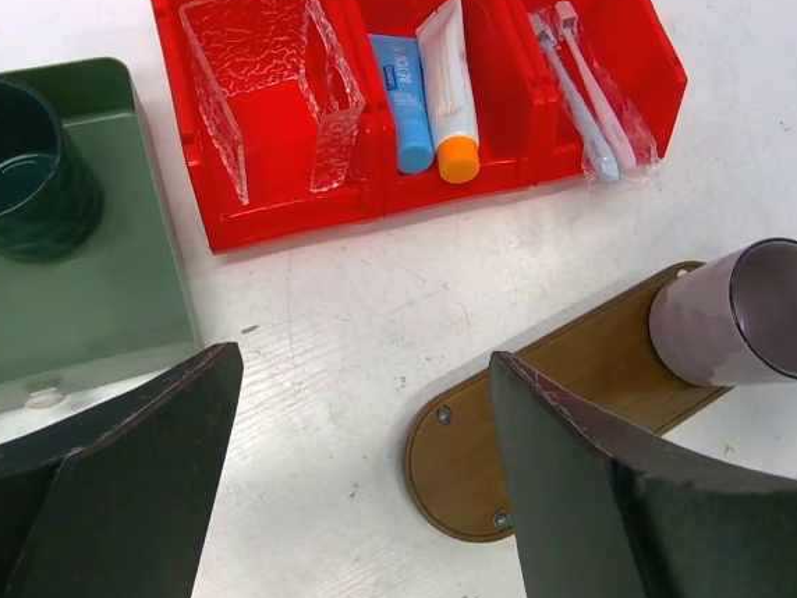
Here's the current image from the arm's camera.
How far should the end effector advance along its axis to be level with the translucent pink mug @ (707,333) in cm? Answer in JSON. Answer: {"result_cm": 12}
Find: distance between gripper tips and the tray @ (94,318). Measure in cm. Answer in JSON. Answer: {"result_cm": 28}
If I wanted my jaws lined up with the translucent pink mug @ (707,333), how far would I slide sideways in cm? Answer in JSON. Use signs: + is right. Answer: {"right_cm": 21}
